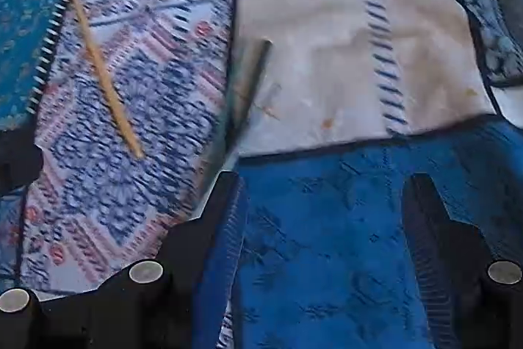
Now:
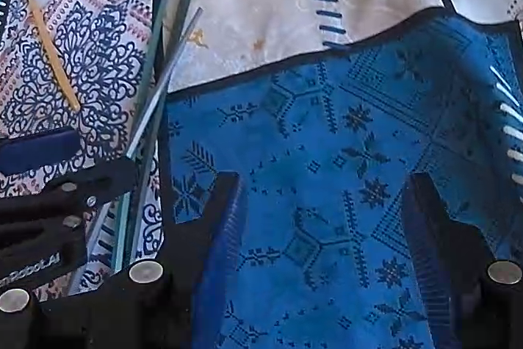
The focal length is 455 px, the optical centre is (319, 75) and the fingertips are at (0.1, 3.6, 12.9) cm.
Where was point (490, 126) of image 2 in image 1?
out of view
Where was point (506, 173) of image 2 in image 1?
out of view
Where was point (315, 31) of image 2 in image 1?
[380, 119]
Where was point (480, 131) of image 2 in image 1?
[516, 220]
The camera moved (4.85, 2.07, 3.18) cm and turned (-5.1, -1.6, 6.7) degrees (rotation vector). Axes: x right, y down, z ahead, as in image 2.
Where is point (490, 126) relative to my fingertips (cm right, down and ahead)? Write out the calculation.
Same point in image 1: out of view, so can't triangulate
Estimated depth ≈ 18.3 cm
Right of the camera ≈ 7.3 cm
Down from the camera ≈ 2.2 cm
Offset = (right, down, depth) - fingertips = (7.3, 2.2, 18.3) - (0.1, 3.6, 12.9) = (7.2, -1.4, 5.4) cm
Between the fingers? no
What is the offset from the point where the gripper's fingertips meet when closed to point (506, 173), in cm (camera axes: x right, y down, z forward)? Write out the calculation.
Same point in image 1: out of view, so can't triangulate
Estimated depth ≈ 17.5 cm
Right of the camera ≈ 7.8 cm
Down from the camera ≈ 4.1 cm
Offset = (right, down, depth) - fingertips = (7.8, 4.1, 17.5) - (0.1, 3.6, 12.9) = (7.7, 0.5, 4.6) cm
Between the fingers? no
